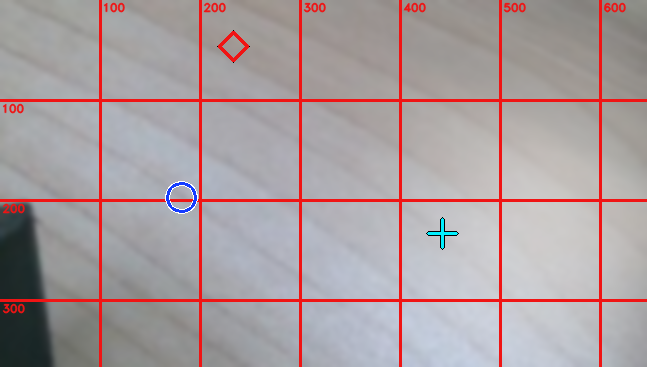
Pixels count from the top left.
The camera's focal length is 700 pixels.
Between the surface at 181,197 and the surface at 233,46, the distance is 29 mm.
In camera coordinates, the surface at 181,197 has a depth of 108 mm.
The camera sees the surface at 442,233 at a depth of 105 mm.
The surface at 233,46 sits 121 mm from the camera.
